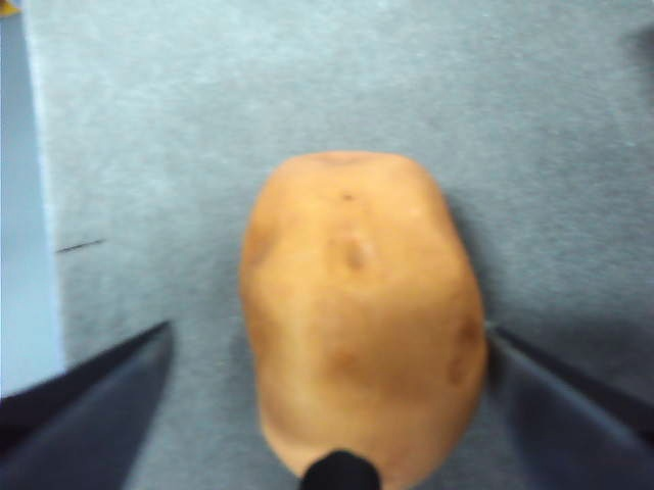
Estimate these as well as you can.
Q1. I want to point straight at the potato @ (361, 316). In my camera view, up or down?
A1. up

